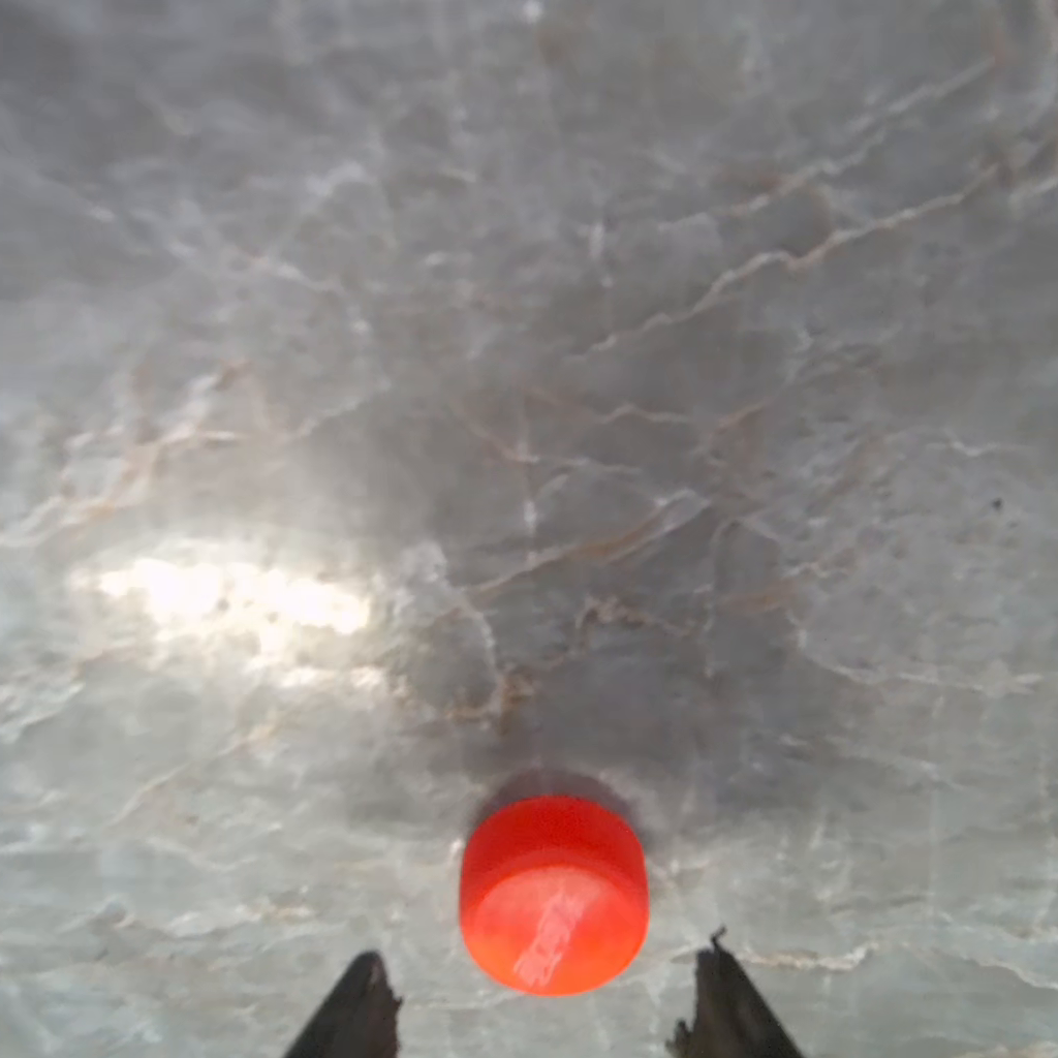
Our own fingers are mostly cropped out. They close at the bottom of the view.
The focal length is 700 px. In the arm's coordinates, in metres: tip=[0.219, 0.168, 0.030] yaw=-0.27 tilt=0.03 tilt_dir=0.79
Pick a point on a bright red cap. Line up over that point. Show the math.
Bright red cap: at (553, 896)
Going straight down, the gripper lands at: (541, 946)
Offset right in the picture: about 0.001 m
Offset up in the picture: about 0.008 m
Picture right, in the arm's axes = (cos(yaw), sin(yaw)) = (cos(-0.27), sin(-0.27)) = (0.964, -0.267)
Picture up, in the arm's axes = (-sin(yaw), cos(yaw)) = (0.267, 0.964)
Move = offset right * picture right + offset up * picture up = 0.001 * (0.964, -0.267) + 0.008 * (0.267, 0.964) = (0.003, 0.007) m
Target = tip + move = (0.219, 0.168) + (0.003, 0.007) = (0.222, 0.175) m
Length of the move = sqrt(0.003^2 + 0.007^2) = 0.008 m
Already lined up (within 0.02 m)? 0.008 < 0.02, so yes
